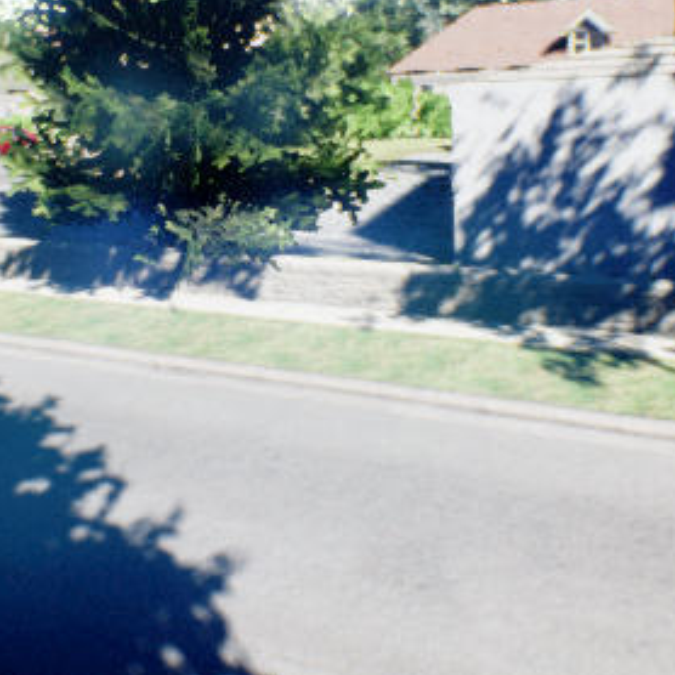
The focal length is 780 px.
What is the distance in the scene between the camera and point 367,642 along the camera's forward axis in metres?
5.93

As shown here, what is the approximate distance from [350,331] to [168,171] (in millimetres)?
3777

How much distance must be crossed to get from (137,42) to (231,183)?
3656 mm

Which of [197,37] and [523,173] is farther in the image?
[523,173]

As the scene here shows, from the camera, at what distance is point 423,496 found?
773 centimetres

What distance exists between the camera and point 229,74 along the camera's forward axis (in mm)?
13766

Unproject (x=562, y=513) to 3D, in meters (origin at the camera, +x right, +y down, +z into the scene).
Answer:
(1.86, 1.42, 7.55)

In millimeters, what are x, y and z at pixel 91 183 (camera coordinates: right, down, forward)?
(-4007, -2491, 12021)

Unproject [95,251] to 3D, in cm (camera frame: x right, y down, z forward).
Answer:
(-448, -159, 1391)

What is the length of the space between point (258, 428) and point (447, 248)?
9173 millimetres

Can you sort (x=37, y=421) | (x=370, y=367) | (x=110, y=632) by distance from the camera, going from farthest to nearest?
1. (x=370, y=367)
2. (x=37, y=421)
3. (x=110, y=632)

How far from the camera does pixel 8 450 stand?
27.2ft

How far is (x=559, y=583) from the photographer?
6626 millimetres

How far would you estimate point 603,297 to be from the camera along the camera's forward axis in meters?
11.6

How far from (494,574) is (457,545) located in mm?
416

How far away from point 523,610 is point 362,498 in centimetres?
177

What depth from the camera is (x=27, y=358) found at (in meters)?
10.9

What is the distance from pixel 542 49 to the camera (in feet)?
171

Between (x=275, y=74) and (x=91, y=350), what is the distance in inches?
198

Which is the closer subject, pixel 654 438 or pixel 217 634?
pixel 217 634

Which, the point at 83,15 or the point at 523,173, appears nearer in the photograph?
the point at 83,15

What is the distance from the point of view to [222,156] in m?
12.0

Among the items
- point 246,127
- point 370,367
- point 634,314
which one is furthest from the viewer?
point 246,127
